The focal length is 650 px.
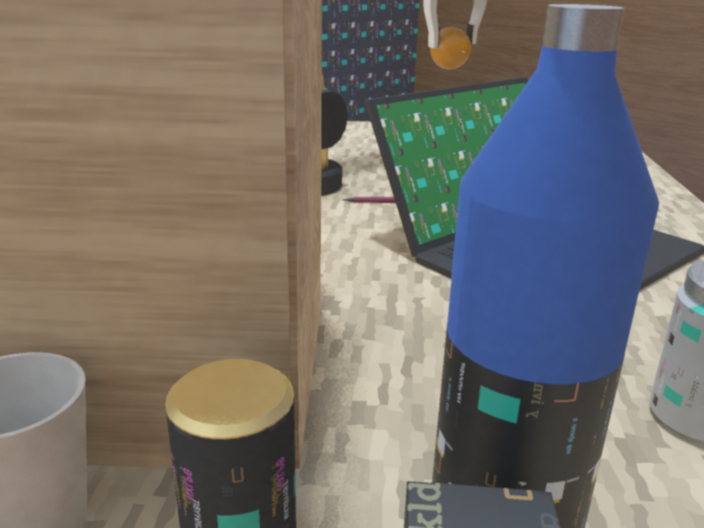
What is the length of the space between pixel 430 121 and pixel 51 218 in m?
0.545

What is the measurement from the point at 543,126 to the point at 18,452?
0.308 m

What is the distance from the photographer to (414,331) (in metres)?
0.639

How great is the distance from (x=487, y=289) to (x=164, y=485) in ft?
0.916

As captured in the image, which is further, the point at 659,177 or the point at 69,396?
the point at 659,177

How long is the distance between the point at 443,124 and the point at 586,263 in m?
0.598

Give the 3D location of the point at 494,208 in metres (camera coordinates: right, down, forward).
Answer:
(0.060, -0.024, 0.277)

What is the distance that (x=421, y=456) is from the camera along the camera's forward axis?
1.564ft

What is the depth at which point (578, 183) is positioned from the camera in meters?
0.263

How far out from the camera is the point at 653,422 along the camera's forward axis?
0.518 metres

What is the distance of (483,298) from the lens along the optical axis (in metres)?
0.295

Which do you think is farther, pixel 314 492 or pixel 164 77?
pixel 314 492

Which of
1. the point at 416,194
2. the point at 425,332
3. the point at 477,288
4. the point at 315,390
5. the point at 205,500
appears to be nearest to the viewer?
the point at 477,288

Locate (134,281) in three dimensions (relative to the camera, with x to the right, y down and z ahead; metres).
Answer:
(-0.133, 0.010, 0.399)

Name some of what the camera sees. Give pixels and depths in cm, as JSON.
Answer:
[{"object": "bottle", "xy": [546, 275], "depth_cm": 27.4}, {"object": "pen", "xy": [370, 200], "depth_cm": 97.3}]

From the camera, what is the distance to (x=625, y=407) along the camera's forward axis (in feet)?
1.758

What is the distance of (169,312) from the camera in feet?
1.338

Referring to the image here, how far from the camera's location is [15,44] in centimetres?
34.3
